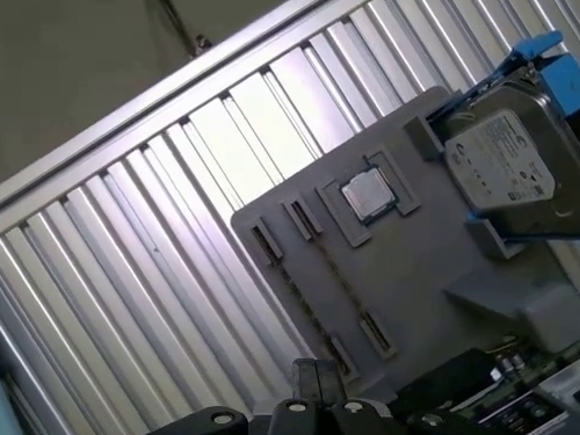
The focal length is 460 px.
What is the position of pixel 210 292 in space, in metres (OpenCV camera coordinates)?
(-0.066, 0.062, 0.376)

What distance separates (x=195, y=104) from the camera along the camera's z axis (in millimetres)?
378

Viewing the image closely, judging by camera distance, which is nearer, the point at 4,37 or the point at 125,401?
the point at 125,401

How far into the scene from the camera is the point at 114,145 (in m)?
0.38

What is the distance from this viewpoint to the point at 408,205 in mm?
364

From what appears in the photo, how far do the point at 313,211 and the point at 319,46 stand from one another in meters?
0.14

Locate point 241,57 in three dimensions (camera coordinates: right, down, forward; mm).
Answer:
(-40, -131, 380)

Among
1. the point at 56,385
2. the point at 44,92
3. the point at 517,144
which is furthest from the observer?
the point at 44,92

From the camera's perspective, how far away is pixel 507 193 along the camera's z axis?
30.7 cm

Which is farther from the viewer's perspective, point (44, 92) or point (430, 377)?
point (44, 92)

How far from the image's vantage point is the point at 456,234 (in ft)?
1.22

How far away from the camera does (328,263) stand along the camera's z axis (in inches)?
14.52

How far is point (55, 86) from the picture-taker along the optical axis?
3.722ft

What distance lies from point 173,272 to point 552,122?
0.937 feet

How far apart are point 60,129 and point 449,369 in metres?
1.09

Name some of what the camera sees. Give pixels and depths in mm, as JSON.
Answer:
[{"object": "grey parts fixture", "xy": [420, 275], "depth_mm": 371}]

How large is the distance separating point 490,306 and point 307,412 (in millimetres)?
221

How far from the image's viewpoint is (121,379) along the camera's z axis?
1.225 feet
